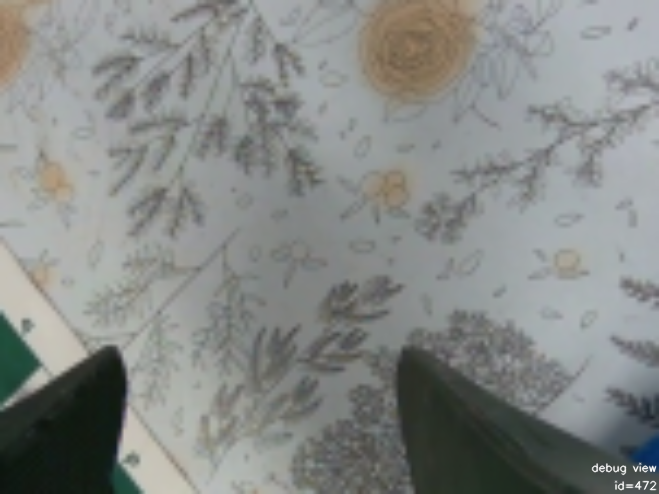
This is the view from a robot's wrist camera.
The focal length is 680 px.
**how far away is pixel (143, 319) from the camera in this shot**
271 mm

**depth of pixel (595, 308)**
238 mm

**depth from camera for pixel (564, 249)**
240 mm

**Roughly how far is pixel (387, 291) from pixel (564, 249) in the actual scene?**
62 mm

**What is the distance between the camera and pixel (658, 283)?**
234 mm

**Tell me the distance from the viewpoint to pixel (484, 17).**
244 mm

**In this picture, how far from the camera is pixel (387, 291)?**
252 mm

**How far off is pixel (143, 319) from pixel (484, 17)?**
172 mm

